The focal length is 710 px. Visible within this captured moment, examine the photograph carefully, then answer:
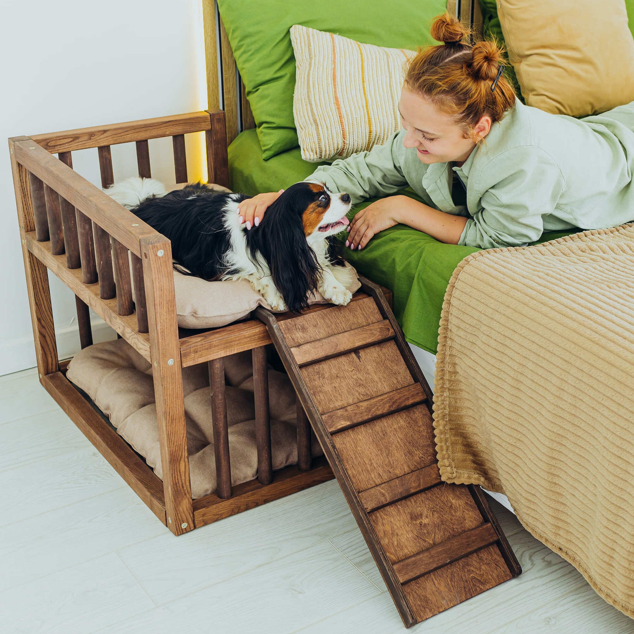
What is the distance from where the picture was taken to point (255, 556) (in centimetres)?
133

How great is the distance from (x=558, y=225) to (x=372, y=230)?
1.24 ft

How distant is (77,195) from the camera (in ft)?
4.38

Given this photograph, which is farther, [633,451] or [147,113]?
[147,113]

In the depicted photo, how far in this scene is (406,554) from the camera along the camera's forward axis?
48.1 inches

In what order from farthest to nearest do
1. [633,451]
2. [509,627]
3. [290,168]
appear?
[290,168] → [509,627] → [633,451]

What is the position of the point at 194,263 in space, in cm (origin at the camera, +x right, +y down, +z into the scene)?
(-24, -11, 141)

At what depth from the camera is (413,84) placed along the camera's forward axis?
1.31 m

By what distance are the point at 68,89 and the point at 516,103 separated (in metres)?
1.10

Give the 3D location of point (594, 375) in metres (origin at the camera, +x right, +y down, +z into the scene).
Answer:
(0.41, 0.09, 1.05)

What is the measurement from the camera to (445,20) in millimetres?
1298

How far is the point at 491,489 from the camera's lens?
134 cm

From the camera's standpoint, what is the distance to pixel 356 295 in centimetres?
142

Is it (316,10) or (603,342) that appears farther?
(316,10)

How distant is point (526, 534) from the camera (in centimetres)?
139

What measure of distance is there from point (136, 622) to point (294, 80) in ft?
4.20

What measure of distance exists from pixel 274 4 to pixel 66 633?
1.45 m

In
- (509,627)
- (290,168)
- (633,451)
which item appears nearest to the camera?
(633,451)

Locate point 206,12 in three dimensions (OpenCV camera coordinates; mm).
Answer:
(-286, -790, 1841)

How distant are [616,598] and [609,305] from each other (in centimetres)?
45

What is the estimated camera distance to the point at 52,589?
4.11ft

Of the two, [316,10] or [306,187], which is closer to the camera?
[306,187]

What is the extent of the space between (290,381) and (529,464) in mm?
670
